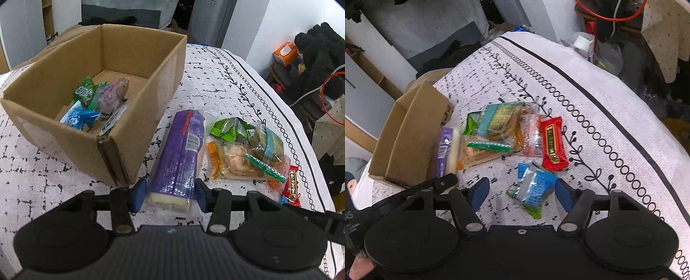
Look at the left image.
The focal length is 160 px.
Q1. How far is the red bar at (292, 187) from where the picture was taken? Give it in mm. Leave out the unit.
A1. 168

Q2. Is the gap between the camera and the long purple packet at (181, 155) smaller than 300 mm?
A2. yes

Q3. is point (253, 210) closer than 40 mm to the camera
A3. no

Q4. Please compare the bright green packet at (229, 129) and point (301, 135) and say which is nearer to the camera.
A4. bright green packet at (229, 129)

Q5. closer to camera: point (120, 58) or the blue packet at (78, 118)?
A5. blue packet at (78, 118)

